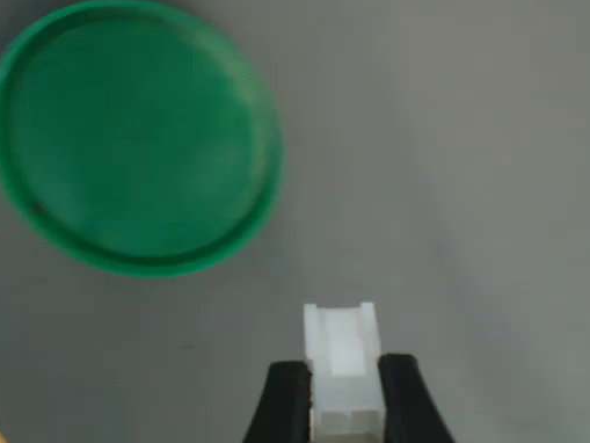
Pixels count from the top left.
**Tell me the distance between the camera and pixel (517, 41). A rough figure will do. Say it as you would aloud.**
twenty-one centimetres

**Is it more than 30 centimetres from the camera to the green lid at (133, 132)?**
no

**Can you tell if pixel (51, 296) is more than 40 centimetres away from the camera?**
no

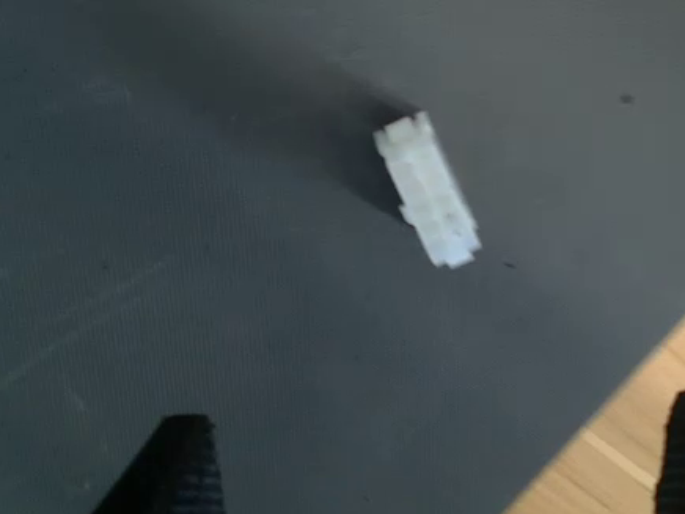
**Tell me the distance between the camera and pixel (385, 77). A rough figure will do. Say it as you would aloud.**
twenty centimetres

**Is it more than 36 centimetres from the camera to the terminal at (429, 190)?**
no

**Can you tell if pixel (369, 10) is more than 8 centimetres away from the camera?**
yes

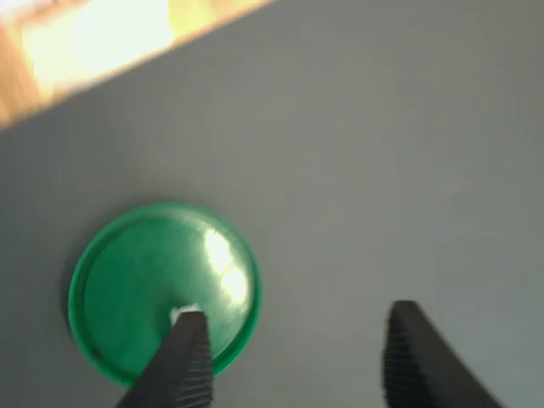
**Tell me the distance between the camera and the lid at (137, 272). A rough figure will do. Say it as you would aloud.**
twenty-four centimetres

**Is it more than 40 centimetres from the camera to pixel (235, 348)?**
no

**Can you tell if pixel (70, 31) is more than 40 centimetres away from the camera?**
no

